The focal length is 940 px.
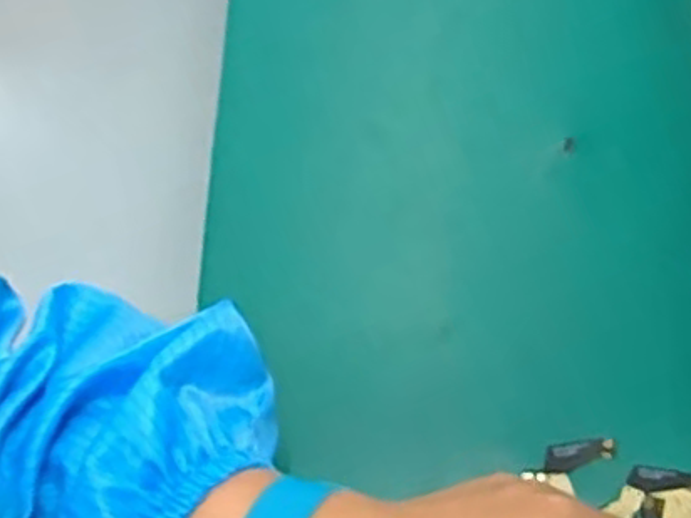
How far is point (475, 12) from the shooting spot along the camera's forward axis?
576 mm

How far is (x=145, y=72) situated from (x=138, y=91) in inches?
1.38

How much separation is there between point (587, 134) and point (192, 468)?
29.8 centimetres

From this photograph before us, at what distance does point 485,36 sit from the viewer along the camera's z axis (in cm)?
56.8

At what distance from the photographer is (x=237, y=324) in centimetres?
39.1

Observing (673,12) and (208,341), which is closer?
(208,341)

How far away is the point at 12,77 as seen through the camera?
5.744ft

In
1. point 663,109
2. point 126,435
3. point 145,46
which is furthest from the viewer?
point 145,46

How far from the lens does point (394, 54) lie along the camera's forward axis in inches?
22.30

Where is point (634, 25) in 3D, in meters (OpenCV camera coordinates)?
(0.179, -0.145, 0.559)

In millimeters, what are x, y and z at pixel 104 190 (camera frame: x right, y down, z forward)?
(-411, -121, 1700)

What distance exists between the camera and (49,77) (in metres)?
1.731

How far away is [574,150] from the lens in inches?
20.59

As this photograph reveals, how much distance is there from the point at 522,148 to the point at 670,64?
0.362 ft

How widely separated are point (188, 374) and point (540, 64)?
29.8 centimetres

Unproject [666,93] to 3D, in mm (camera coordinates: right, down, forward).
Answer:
(190, -98, 533)

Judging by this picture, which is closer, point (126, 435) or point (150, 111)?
point (126, 435)

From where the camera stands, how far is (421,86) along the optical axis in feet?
1.822

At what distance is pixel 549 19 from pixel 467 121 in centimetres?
9.2

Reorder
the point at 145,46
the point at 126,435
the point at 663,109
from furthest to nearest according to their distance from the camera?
the point at 145,46
the point at 663,109
the point at 126,435

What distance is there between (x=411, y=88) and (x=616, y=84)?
0.122 metres

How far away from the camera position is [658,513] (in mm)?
427

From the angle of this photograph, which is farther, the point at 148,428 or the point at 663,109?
the point at 663,109
